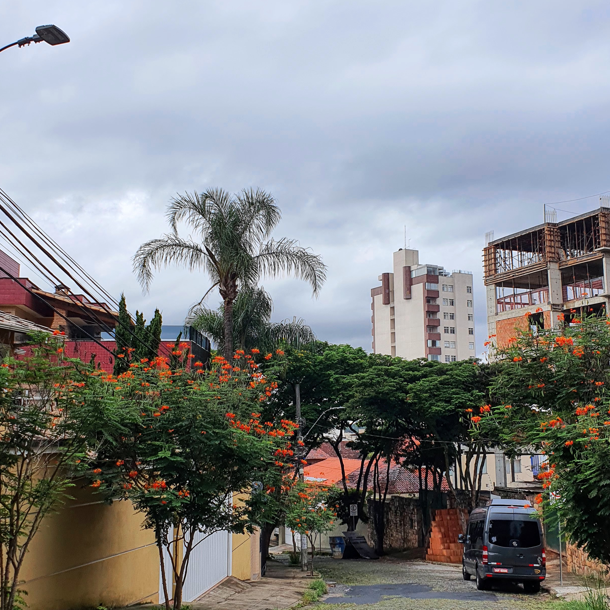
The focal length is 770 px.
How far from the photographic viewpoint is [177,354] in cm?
1513

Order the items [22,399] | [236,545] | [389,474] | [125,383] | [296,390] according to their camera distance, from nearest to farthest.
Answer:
[22,399] → [125,383] → [236,545] → [296,390] → [389,474]

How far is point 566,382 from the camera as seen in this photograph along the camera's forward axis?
12211 mm

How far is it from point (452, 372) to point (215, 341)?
10.8 metres

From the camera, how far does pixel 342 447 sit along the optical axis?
233 ft

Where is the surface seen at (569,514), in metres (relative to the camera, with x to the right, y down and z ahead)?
(3.86, 3.05, 11.18)

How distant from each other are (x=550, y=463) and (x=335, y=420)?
2677cm

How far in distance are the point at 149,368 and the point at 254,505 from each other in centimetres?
323

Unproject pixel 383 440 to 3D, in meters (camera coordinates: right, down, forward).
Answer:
(4.16, 7.19, 40.91)

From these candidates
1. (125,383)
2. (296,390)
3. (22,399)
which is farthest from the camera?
(296,390)

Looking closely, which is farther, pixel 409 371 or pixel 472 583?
pixel 409 371

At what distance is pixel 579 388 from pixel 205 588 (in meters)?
11.3

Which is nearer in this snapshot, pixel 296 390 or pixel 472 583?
pixel 472 583

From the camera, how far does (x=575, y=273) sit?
45.4 m

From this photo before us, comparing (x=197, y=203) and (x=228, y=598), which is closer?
(x=228, y=598)

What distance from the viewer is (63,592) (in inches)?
511

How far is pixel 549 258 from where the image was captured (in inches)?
1746

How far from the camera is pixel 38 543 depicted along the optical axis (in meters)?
12.3

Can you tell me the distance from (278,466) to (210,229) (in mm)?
10872

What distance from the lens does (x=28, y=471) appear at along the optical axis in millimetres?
10280

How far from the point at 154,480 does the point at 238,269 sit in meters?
11.6

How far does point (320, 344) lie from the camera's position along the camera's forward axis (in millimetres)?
37373

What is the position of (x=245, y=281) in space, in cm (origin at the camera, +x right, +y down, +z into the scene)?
(-187, -75, 2452)
